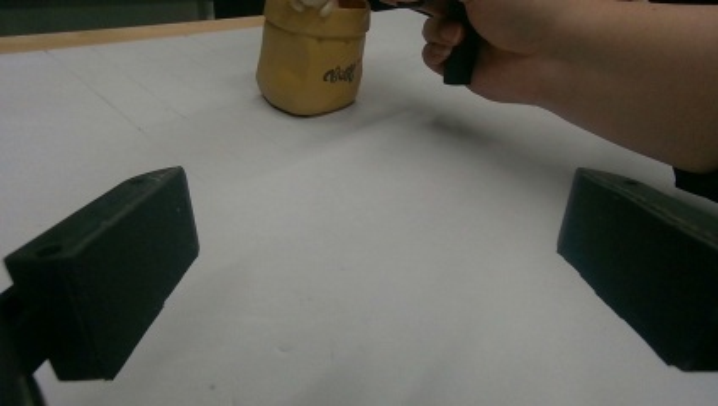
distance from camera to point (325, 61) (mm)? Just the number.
262
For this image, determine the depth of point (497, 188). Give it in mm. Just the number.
252
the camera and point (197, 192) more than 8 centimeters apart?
yes
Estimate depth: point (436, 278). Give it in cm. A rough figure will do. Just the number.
18
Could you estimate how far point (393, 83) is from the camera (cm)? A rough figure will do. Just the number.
37
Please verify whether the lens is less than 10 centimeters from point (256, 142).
no
